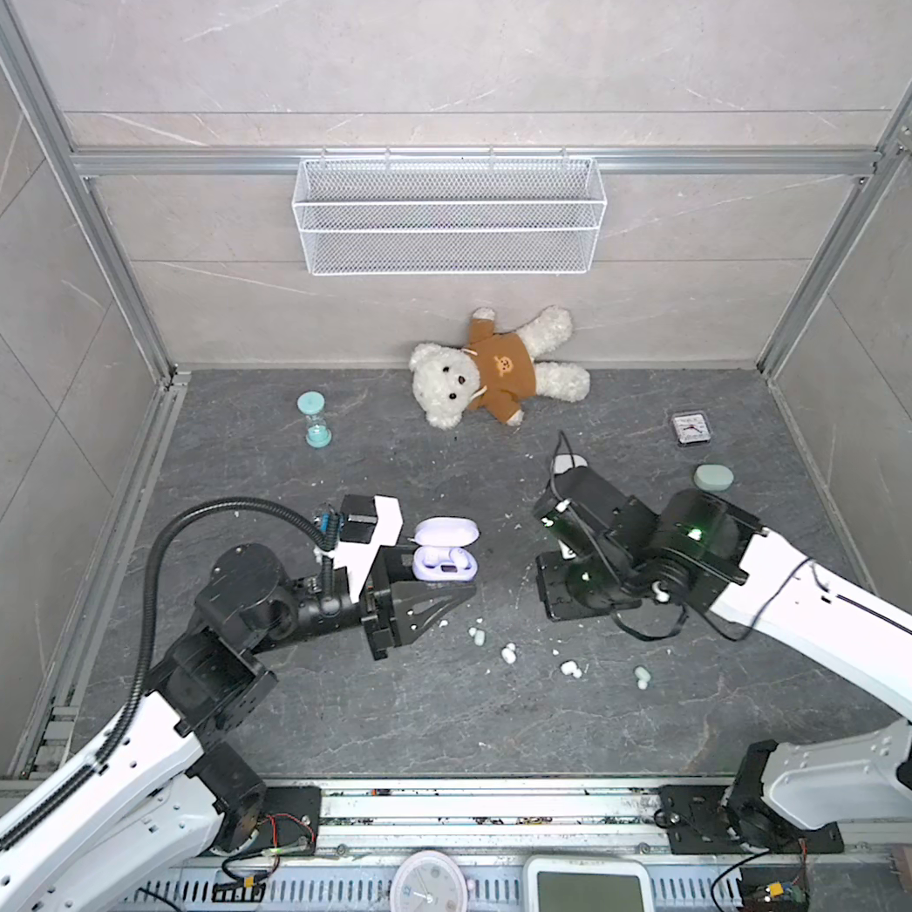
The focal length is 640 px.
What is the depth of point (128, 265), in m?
1.089
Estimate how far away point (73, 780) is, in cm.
45.9
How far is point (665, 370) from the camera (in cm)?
123.7
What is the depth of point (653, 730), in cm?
82.2
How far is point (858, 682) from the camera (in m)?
0.451
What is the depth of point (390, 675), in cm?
86.3
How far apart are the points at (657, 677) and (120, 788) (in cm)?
67.0
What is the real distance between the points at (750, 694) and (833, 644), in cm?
48.1
